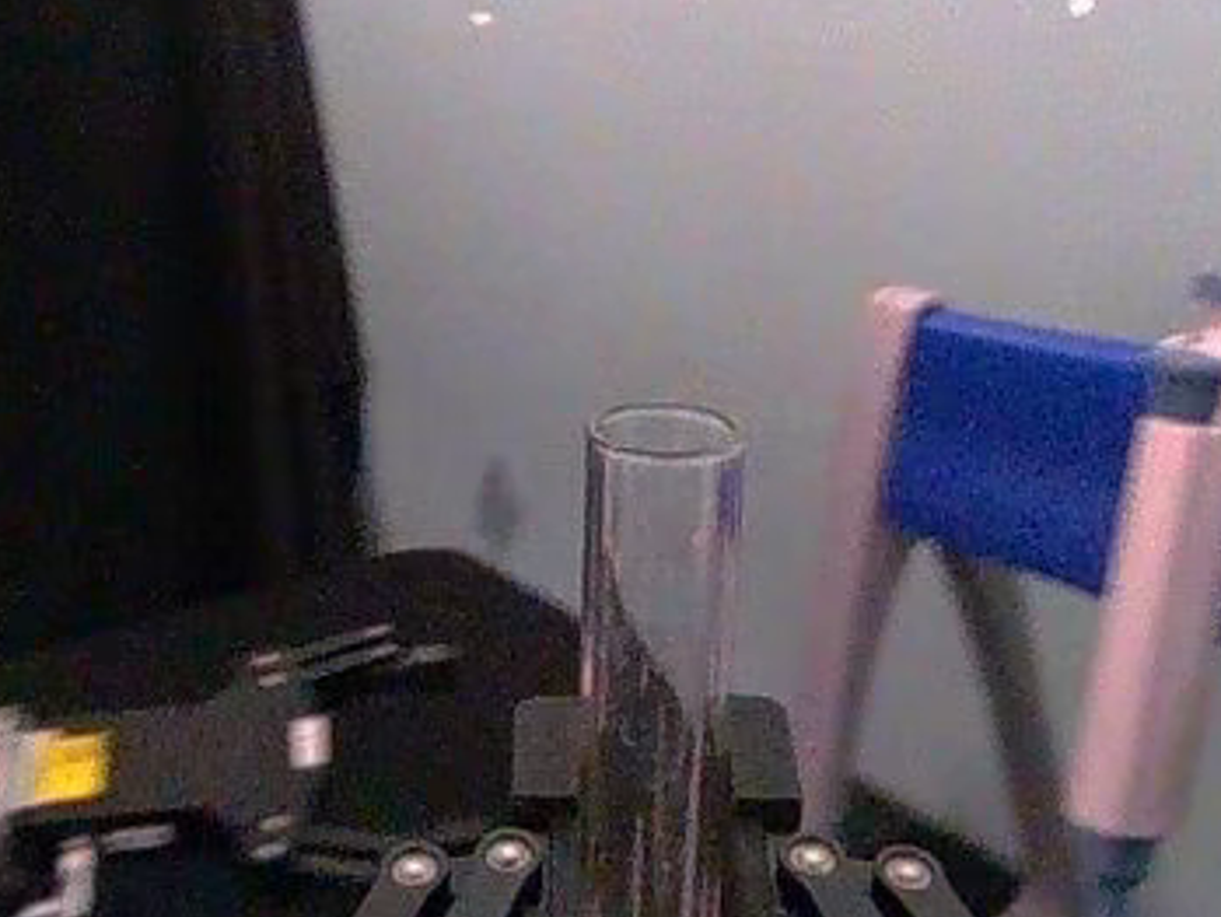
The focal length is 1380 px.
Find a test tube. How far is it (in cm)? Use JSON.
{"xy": [659, 460], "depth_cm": 13.7}
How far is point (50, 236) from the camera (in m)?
1.011
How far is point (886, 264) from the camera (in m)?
0.597
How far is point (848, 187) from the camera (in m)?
0.607
